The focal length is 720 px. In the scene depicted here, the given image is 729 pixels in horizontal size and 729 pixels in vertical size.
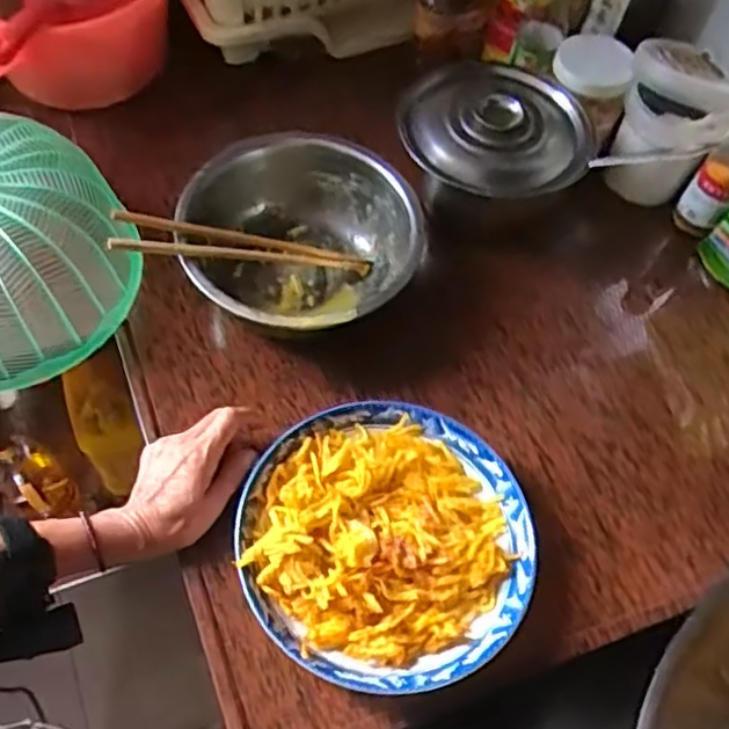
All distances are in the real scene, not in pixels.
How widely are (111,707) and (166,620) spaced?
0.925 feet

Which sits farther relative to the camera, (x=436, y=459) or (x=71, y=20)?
(x=71, y=20)

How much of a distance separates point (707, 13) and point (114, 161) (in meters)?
0.594

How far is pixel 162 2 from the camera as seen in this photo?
72.4 centimetres

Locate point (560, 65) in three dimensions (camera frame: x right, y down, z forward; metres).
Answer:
(0.179, -0.276, 0.703)

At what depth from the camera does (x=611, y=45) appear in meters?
0.698

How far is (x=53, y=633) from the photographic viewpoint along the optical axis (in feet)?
1.480

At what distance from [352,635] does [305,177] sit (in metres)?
0.414

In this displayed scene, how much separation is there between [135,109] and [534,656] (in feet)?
2.179

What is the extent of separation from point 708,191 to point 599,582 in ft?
1.217

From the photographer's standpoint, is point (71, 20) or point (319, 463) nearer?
point (319, 463)

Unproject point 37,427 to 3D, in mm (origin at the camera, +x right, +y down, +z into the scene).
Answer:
(-685, 132, 1452)

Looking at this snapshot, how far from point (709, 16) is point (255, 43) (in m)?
0.438

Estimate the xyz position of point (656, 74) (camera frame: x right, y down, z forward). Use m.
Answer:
(0.254, -0.252, 0.671)

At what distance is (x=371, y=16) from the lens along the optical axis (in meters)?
0.789

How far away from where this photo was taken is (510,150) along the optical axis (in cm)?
64.9

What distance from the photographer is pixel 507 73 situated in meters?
0.712

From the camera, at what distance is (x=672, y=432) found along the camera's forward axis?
0.600 metres

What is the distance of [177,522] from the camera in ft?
1.670

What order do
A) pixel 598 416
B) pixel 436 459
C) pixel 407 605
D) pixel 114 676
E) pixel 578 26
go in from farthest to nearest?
1. pixel 114 676
2. pixel 578 26
3. pixel 598 416
4. pixel 436 459
5. pixel 407 605

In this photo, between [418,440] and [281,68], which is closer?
[418,440]

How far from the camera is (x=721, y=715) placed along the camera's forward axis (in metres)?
0.456

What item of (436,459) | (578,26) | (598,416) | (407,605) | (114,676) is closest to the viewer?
(407,605)
